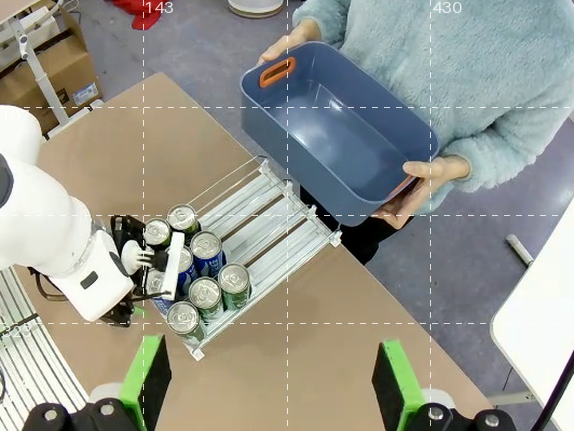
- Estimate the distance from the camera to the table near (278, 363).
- 689 millimetres.
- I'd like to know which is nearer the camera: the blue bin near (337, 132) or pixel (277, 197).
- The blue bin near (337, 132).
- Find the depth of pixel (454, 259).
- 1850 millimetres.
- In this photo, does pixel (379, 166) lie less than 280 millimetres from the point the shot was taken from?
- No.
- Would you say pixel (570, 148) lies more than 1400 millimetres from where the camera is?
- Yes.
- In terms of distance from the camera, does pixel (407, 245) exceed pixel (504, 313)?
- Yes.
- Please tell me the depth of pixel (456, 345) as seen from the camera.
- 1665 millimetres.
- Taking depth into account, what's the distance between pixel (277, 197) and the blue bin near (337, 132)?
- 225 millimetres.
